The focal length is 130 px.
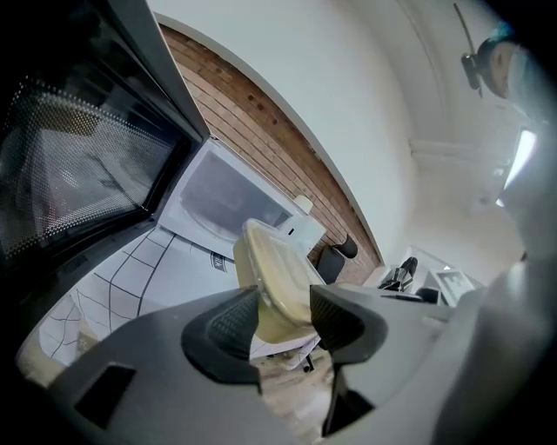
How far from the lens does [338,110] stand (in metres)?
0.64

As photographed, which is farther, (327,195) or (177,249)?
(327,195)

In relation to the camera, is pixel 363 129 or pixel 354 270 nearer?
pixel 363 129

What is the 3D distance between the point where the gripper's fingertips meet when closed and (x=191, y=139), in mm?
255

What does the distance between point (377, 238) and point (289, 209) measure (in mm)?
1642

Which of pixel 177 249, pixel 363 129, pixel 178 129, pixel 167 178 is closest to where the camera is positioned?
pixel 178 129

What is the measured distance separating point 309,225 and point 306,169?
61.8cm

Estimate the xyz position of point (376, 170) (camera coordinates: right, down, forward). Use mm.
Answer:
(868, -464, 985)

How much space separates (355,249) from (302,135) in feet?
3.65

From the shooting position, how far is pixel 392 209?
138.0 centimetres

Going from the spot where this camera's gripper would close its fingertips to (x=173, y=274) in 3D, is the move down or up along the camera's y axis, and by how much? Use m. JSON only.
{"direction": "down", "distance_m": 0.047}

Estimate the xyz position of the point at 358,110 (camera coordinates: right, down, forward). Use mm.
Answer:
(563, -806, 694)

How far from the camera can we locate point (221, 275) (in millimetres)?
297

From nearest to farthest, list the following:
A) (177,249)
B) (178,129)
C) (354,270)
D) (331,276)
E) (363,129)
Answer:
1. (178,129)
2. (177,249)
3. (363,129)
4. (331,276)
5. (354,270)

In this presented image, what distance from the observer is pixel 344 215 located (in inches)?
47.13

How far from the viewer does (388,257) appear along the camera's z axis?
203.5cm

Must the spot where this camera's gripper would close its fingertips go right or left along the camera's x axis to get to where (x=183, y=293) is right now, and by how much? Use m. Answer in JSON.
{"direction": "left", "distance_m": 0.180}

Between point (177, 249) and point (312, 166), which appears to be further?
point (312, 166)

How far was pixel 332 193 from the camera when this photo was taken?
1.03 metres

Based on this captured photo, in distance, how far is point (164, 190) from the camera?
7.67 inches

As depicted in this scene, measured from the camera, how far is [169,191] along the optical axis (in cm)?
21.3

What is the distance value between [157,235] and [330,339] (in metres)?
0.37

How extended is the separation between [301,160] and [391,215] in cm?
148.3

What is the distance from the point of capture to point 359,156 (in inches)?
33.29

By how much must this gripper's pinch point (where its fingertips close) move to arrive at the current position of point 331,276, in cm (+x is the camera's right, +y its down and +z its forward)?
(50.2, 49.6, 109.8)

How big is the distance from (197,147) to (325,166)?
918 mm

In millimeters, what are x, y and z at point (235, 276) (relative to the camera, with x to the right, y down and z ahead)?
(-121, 149, 331)
